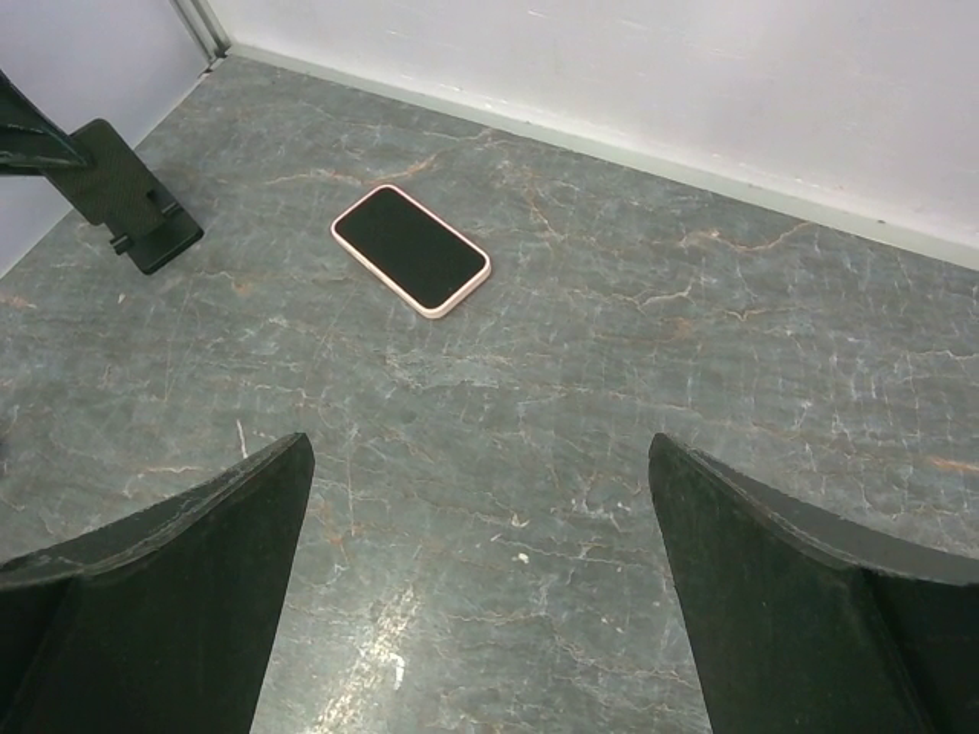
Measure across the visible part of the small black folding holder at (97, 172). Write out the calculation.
Actual span ≈ 7.2 cm
Opposite edges: (69, 200), (117, 131)
Span in the image = sqrt((117 - 69)^2 + (200 - 131)^2) = 84 px
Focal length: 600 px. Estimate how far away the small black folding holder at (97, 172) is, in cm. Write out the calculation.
Depth = focal length * actual span / span in the image = 600 * 7.2 / 84 = 51.4 cm
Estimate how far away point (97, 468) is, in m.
0.484
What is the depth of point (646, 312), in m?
0.473
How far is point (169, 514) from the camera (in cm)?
9.5
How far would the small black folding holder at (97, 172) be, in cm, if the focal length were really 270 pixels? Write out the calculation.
Depth = focal length * actual span / span in the image = 270 * 7.2 / 84 = 23.1 cm
